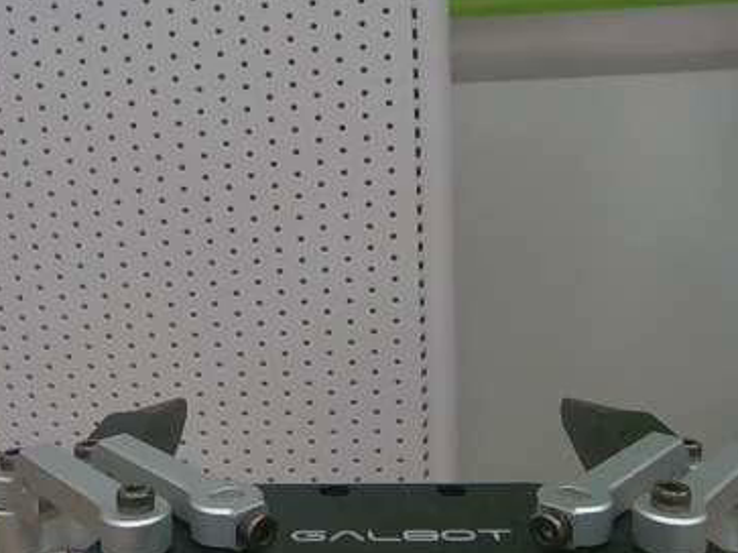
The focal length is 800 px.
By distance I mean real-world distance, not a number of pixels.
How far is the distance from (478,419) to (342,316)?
630 mm

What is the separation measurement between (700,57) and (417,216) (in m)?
0.655

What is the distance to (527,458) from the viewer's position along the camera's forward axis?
119.2cm

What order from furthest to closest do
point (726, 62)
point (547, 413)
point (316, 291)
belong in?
1. point (547, 413)
2. point (726, 62)
3. point (316, 291)

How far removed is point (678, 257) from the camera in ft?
3.646

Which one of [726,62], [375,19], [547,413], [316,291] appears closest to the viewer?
[375,19]

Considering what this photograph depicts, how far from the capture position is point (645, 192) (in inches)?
43.04

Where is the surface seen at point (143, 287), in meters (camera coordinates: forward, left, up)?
(0.606, 0.172, -0.009)

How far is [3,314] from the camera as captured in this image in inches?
24.24

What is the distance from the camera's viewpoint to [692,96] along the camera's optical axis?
3.480ft

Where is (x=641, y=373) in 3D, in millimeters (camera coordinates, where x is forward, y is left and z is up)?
(1153, -383, -135)

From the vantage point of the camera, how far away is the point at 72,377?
2.051 feet

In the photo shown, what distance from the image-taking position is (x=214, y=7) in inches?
21.96

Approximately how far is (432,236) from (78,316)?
0.914ft

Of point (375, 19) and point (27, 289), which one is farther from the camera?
point (27, 289)

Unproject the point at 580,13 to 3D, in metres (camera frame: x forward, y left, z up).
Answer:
(1.042, -0.277, 0.345)

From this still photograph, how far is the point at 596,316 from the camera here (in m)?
1.137

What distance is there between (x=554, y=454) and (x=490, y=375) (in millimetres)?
150

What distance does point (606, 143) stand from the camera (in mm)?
1080

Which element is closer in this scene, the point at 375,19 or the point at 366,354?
the point at 375,19

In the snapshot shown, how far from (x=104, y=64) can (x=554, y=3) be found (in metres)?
0.673

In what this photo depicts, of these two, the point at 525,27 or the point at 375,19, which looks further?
the point at 525,27

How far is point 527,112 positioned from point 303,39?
0.579 m
